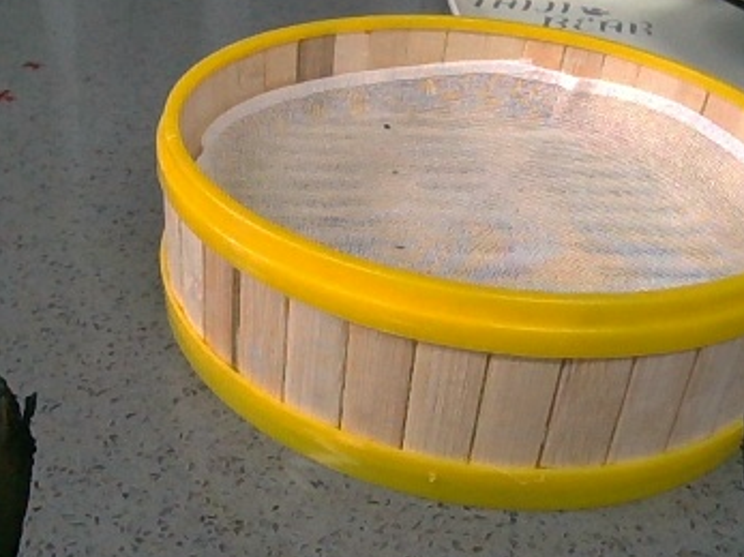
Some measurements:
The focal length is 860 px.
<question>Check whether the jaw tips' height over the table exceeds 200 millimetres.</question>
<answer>No.</answer>
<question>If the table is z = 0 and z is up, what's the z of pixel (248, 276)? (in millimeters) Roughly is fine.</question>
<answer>About 52 millimetres.</answer>
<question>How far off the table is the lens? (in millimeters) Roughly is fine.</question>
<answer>About 179 millimetres.</answer>
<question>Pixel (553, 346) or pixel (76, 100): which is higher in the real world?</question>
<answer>Pixel (553, 346).</answer>
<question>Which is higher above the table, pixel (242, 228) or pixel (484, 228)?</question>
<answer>Pixel (242, 228).</answer>
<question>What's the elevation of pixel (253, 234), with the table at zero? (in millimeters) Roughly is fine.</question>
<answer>About 64 millimetres.</answer>
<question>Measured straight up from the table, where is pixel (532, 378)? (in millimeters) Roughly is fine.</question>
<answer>About 46 millimetres.</answer>
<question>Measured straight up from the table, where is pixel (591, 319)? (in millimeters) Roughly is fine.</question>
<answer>About 63 millimetres.</answer>
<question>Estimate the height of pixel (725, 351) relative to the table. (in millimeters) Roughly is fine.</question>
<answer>About 48 millimetres.</answer>
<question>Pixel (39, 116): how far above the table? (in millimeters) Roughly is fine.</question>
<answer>About 0 millimetres.</answer>
